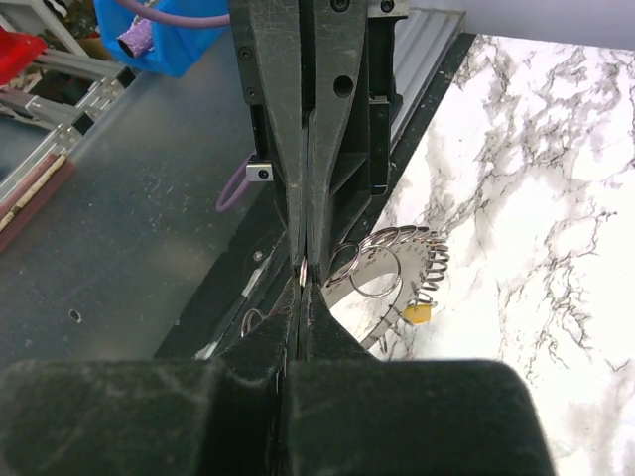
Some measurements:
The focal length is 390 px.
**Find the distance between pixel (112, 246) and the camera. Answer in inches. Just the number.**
20.5

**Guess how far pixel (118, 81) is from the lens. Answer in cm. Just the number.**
69.2

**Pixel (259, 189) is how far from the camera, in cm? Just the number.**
50.9

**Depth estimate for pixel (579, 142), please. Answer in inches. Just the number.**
17.1

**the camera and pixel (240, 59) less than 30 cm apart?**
yep

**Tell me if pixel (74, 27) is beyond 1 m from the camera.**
yep

